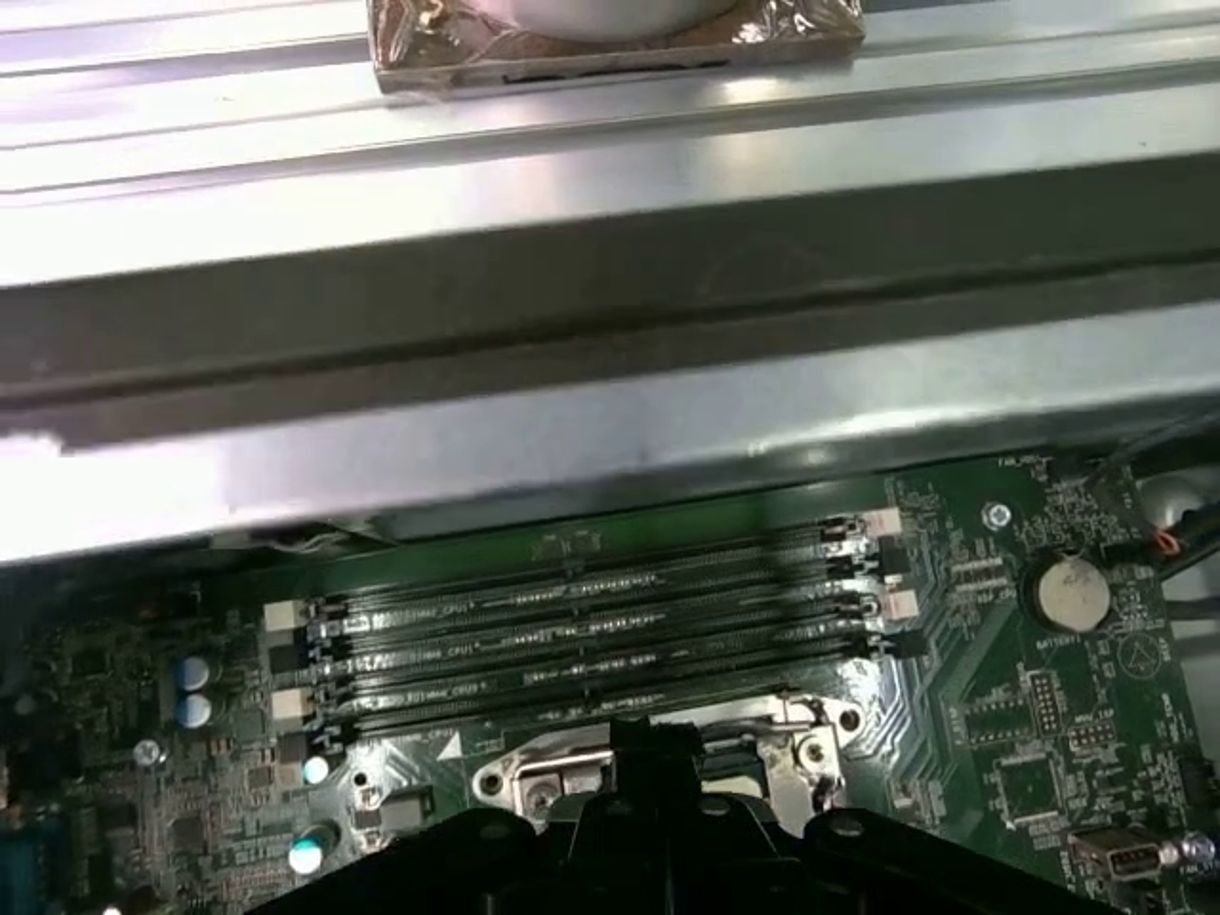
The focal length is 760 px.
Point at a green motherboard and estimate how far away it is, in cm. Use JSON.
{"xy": [239, 710], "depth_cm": 19.1}
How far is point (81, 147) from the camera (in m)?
0.235
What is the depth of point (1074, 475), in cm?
21.4
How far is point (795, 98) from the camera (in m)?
0.252
